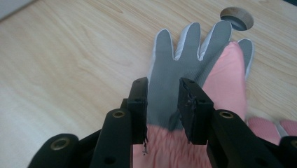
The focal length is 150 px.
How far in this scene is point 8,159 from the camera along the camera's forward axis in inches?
5.87

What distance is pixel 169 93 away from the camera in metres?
0.143

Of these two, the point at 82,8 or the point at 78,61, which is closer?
the point at 78,61

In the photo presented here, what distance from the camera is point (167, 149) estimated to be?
0.115m

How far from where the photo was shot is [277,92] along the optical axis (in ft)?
0.592

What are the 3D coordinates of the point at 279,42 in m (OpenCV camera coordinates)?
(0.184, -0.058, 0.211)

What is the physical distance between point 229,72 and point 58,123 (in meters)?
0.179

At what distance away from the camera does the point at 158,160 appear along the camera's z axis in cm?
10.9

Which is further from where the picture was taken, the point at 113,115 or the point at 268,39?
the point at 268,39

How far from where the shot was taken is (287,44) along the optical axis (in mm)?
210

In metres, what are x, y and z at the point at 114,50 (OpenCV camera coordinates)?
(-0.045, -0.045, 0.204)

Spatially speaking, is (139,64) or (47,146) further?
(139,64)

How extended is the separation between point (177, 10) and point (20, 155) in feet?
0.878

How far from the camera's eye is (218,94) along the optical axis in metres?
0.128

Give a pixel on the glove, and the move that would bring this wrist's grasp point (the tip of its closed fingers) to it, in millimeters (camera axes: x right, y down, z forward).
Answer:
(181, 66), offset (26, -25, 47)

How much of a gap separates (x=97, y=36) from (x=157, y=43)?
9.1cm

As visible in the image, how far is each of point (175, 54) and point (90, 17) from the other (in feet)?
0.478

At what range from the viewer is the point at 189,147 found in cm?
11.5
